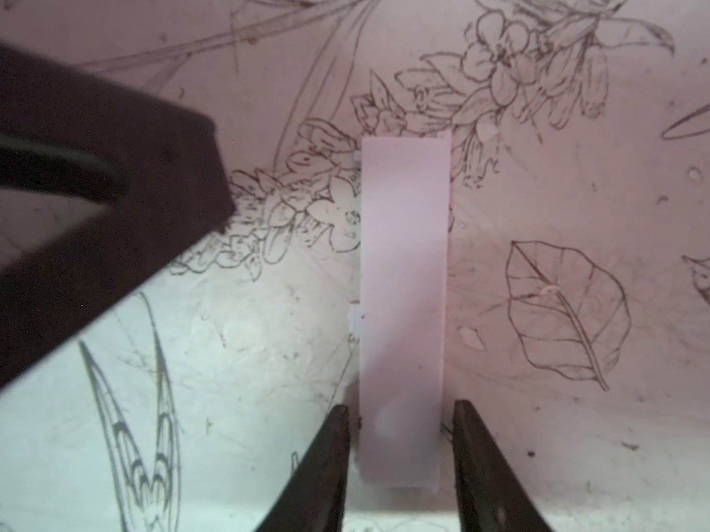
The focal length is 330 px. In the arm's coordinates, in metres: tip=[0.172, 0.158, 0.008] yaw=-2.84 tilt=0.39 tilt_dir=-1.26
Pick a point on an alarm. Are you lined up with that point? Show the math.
Alarm: at (403, 279)
Spot straight below the gripper: (403, 422)
Gap right in the image ≈ 0.000 m
Gap up in the image ≈ 0.040 m
Image right, in the arm's axes = (cos(yaw), sin(yaw)) = (cos(-2.84), sin(-2.84)) = (-0.955, -0.297)
Image up, in the arm's axes = (-sin(yaw), cos(yaw)) = (0.297, -0.955)
Move = gap right × image right + gap up × image up = 0.000 × (-0.955, -0.297) + 0.040 × (0.297, -0.955) = (0.012, -0.038) m
Goal = tip + move = (0.172, 0.158) + (0.012, -0.038) = (0.184, 0.120) m
Length of the move = √(0.012² + (-0.038)²) = 0.040 m
Lined up (within 0.02 m)? 0.040 ≥ 0.02, so no
